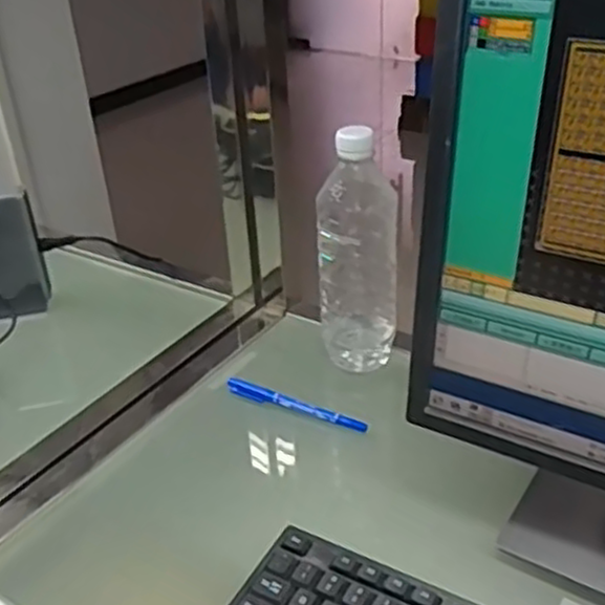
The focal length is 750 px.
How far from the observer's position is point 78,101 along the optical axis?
4.365ft

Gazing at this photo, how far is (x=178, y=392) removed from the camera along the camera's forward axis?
0.71 metres

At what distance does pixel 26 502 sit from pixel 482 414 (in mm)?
360

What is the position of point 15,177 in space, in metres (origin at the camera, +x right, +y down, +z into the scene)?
(-0.451, -0.195, 1.203)

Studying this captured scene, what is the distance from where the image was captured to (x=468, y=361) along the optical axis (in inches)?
19.38

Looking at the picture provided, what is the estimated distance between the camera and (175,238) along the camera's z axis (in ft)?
5.09

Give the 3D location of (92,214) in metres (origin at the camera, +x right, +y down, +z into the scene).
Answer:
(-0.371, -0.155, 1.350)

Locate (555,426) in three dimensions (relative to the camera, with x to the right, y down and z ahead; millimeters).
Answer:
(159, 78, 470)

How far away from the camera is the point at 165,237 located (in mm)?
1535

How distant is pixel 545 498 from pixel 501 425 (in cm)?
9.3

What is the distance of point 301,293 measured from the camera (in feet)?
2.71

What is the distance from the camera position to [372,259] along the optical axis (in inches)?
26.76

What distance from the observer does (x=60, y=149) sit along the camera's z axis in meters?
1.31

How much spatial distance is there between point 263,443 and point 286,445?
3.8 cm

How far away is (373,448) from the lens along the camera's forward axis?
772 millimetres

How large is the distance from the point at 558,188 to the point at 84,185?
1.08m

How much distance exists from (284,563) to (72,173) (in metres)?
0.99
